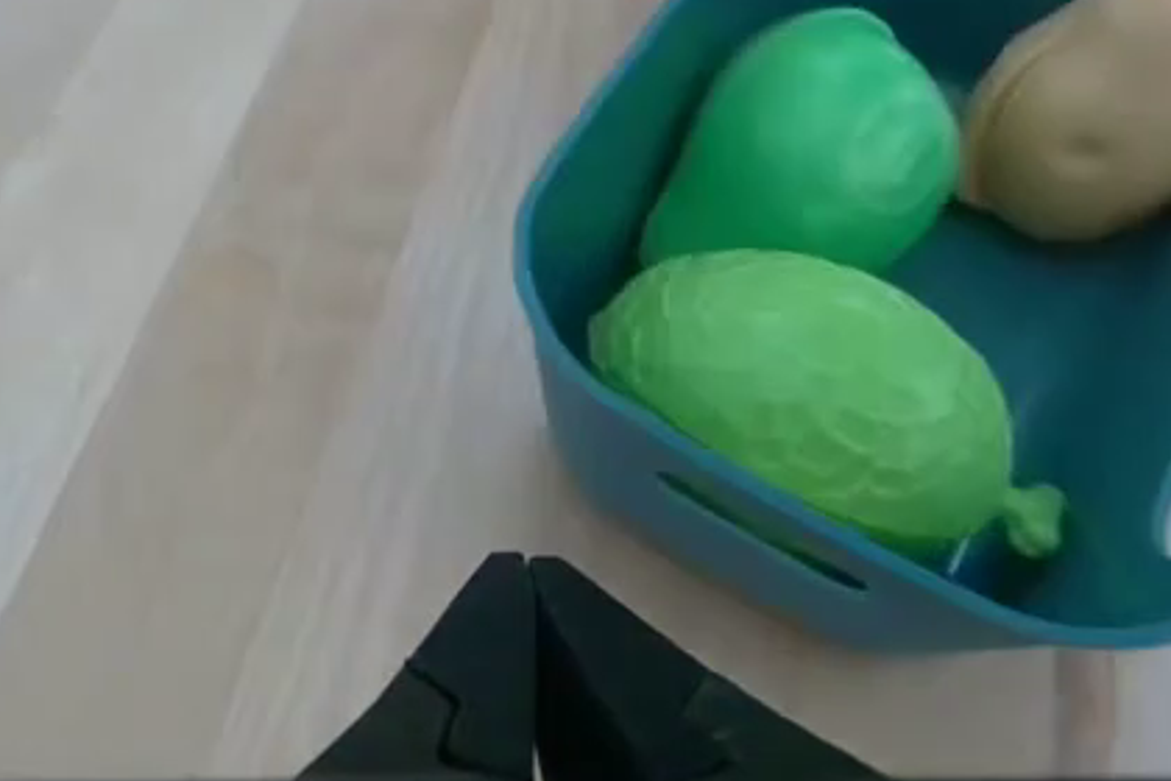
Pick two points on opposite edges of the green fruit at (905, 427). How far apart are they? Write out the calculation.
Physical size ≈ 7.9 cm
Endpoints: (641, 275), (1057, 515)
Apparent size = √((1057 − 641)² + (515 − 275)²) = 480 px
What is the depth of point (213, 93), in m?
0.220
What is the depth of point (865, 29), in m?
0.159
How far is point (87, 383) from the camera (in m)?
0.188
